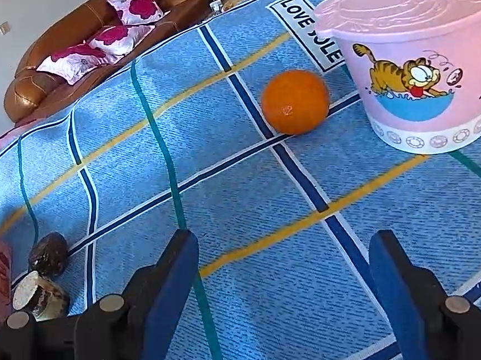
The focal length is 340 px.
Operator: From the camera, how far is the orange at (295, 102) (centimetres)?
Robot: 21.9 cm.
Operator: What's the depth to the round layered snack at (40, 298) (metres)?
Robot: 0.160 m, roughly.
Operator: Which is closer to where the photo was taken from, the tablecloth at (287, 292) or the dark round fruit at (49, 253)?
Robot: The tablecloth, by the look of it.
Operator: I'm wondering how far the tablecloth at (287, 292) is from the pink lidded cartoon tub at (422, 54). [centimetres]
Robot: That's roughly 12.3 cm.
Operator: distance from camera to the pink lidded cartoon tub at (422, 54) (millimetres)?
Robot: Its depth is about 136 mm.
